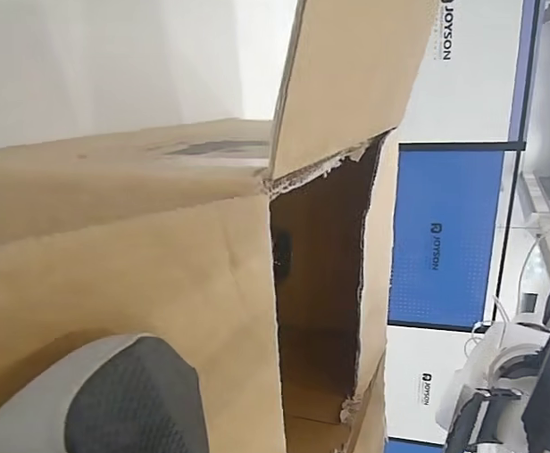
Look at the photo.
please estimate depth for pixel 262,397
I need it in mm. Roughly 143 millimetres from the viewpoint.
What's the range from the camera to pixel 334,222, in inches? Estimated at 17.3 inches.
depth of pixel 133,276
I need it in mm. 107 millimetres, roughly.
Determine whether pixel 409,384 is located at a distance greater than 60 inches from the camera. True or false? True
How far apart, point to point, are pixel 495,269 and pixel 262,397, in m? That's roughly 3.388 metres.
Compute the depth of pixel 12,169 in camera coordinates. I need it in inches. Somewhere near 6.8 inches.
